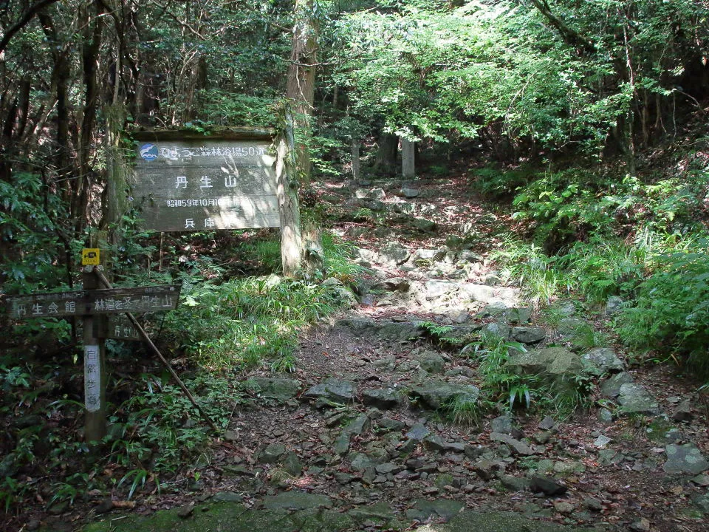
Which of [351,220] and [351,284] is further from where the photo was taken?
[351,220]

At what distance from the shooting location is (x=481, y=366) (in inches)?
216

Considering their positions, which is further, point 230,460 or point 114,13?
point 114,13

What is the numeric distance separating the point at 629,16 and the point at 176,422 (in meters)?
9.65

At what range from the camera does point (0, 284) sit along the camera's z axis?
4520mm

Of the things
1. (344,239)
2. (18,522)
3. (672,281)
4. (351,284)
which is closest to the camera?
(18,522)

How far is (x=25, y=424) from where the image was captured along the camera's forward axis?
4137mm

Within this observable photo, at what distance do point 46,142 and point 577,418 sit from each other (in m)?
7.88

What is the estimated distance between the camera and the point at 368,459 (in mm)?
4184

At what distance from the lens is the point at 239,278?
7.35 metres

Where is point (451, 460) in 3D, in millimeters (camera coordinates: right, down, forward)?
(856, 1715, 4172)

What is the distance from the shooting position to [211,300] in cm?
615

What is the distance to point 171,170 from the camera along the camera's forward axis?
6.44 meters

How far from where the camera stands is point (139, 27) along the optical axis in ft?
26.4

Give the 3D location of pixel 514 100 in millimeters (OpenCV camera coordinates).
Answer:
(3180, -3283, 9414)

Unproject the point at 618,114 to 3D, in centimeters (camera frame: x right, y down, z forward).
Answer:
(466, -268, 836)

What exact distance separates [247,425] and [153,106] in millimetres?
8916

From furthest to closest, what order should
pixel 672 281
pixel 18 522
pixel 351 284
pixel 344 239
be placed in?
pixel 344 239, pixel 351 284, pixel 672 281, pixel 18 522

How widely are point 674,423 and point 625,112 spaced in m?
6.50

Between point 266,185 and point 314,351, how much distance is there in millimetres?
2551

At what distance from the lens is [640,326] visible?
209 inches

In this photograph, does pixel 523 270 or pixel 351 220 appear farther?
pixel 351 220

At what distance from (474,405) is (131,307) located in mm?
3309
